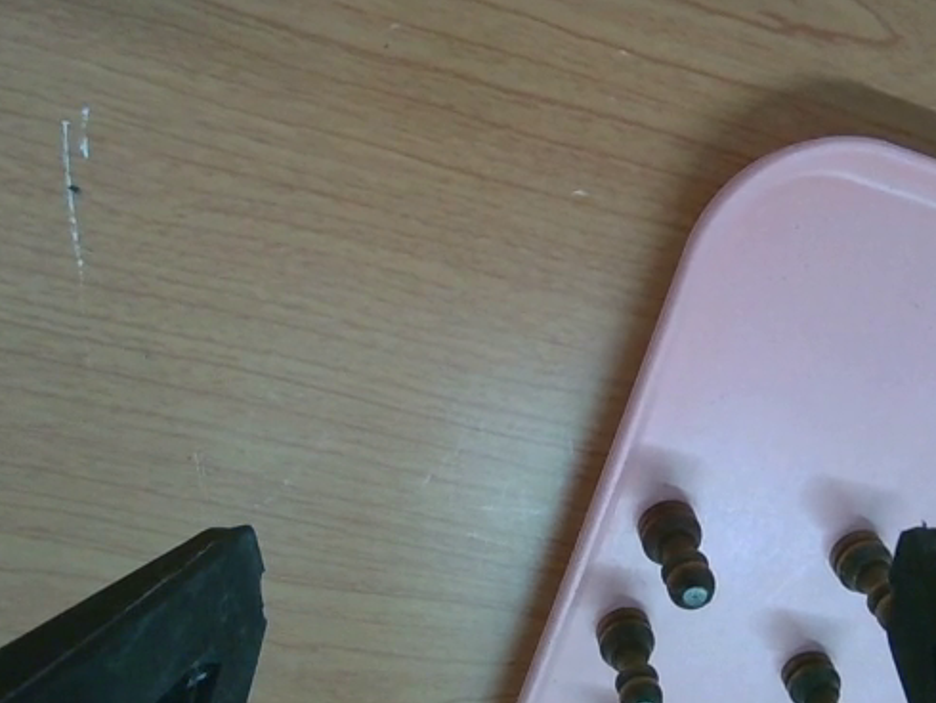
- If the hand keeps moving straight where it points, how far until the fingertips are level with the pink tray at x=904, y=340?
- 0.095 metres
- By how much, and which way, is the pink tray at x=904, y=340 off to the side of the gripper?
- Right by 0.082 metres
